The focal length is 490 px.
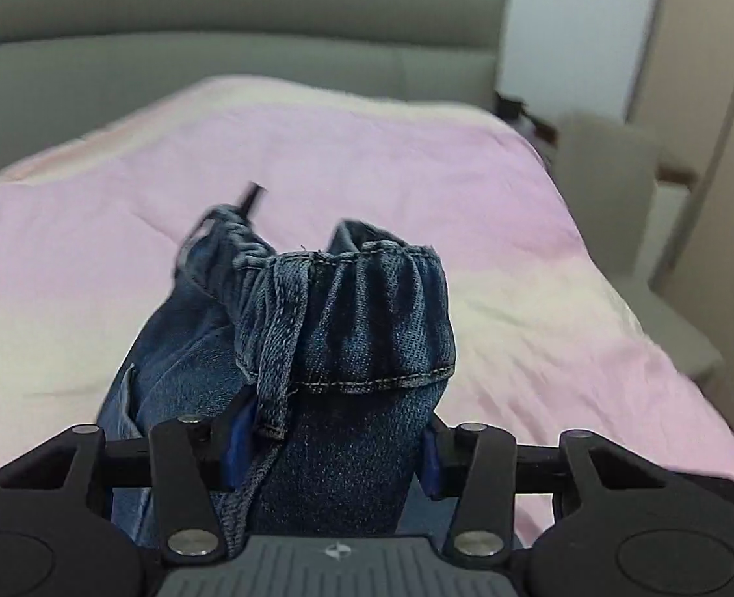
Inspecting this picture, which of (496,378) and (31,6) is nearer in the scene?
(496,378)

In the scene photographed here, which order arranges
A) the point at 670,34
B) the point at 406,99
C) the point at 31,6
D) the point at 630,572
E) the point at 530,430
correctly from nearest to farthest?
the point at 630,572 → the point at 530,430 → the point at 31,6 → the point at 406,99 → the point at 670,34

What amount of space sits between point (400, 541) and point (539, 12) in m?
1.55

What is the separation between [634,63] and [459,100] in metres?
0.98

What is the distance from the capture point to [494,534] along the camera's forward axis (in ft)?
0.21

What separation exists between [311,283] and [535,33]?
1482 millimetres

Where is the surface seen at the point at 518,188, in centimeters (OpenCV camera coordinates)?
(26.9, -19.2, 80.9)

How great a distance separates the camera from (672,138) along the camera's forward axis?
4.896ft

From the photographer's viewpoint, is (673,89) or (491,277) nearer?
(491,277)

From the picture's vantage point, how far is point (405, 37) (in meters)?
1.01

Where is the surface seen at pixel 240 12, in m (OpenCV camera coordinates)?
(-0.256, -0.590, 0.845)

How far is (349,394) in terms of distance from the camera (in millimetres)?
124

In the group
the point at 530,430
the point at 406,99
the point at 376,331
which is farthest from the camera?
the point at 406,99

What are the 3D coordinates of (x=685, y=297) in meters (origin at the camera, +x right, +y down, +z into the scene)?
(1.200, 0.006, 1.529)

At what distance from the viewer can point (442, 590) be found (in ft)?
0.17

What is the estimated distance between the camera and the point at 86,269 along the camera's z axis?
1.643ft

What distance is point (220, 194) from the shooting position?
25.39 inches

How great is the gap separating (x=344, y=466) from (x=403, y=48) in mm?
1082

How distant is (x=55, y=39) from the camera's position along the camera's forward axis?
703mm

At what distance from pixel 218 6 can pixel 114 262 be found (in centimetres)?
63.2

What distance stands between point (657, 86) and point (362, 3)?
50.66 inches

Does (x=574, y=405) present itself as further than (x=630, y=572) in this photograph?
Yes

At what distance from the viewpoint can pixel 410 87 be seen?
3.309 ft
